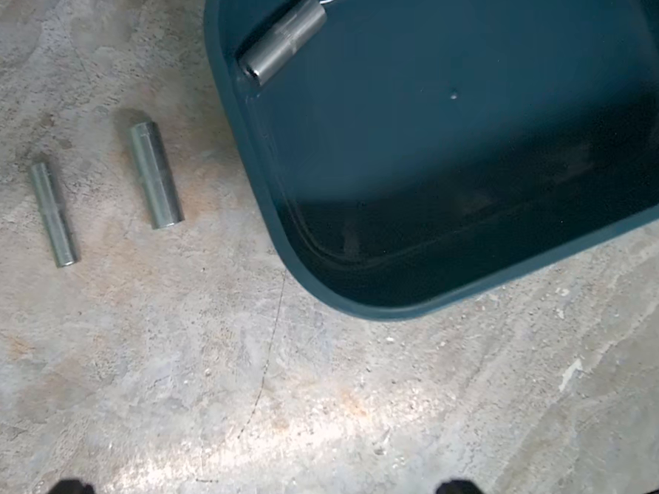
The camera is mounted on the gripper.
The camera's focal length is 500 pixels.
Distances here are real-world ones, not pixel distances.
Q1. Kindly provide the distance between point (249, 373) and point (396, 324). Roughly is fine.
A1. Approximately 3in

Q2. Kindly provide the distance between point (141, 270) and point (237, 392). Roughly is fine.
A2. Approximately 3in

Q3. Kindly provide the distance between point (124, 402) and point (629, 57). Roughly is fine.
A3. Approximately 13in

